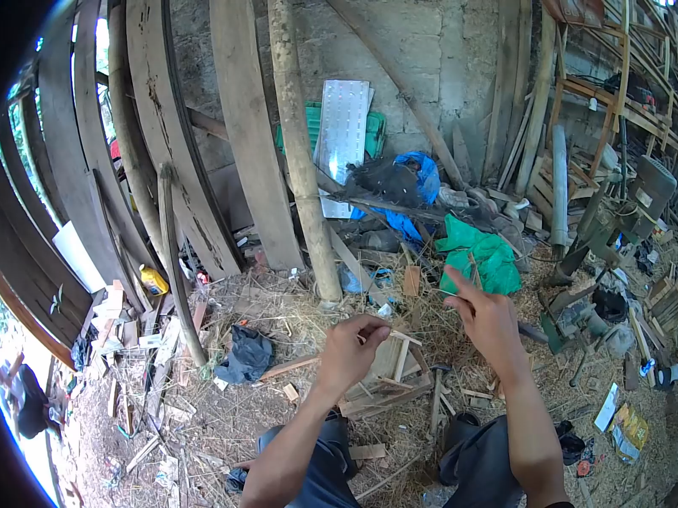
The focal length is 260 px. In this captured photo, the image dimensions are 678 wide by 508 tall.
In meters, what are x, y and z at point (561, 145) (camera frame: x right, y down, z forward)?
(1.158, -0.607, 0.920)

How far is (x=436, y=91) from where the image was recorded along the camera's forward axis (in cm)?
110.9

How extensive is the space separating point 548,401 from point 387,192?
3.392 ft

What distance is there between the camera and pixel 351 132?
1.119 meters

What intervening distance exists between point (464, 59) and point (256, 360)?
65.54 inches

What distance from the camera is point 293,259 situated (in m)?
1.171

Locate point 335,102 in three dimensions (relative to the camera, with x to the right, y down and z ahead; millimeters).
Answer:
(-39, -710, 1085)

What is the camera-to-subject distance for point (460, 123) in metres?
1.158

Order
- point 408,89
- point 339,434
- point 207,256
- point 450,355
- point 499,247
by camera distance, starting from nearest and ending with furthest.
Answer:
point 339,434 → point 450,355 → point 499,247 → point 408,89 → point 207,256

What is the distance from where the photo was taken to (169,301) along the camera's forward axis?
1093 millimetres

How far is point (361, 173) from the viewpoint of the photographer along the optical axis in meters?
1.028

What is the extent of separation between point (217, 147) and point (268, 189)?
564 millimetres

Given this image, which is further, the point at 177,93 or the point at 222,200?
the point at 222,200

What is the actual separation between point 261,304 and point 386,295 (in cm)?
52.5

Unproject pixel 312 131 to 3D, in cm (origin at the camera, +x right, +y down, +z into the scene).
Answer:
(-14.3, -60.2, 118.9)

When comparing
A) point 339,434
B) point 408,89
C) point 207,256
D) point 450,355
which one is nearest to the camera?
point 339,434

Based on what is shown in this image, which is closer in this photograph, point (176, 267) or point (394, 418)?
point (394, 418)

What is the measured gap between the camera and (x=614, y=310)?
2.080ft

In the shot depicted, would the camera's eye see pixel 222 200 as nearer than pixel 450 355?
No

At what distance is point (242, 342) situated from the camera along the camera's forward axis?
2.923 feet

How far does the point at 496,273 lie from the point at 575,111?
65.04 inches

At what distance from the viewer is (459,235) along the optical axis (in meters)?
0.888

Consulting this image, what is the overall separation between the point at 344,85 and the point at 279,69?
0.514 m
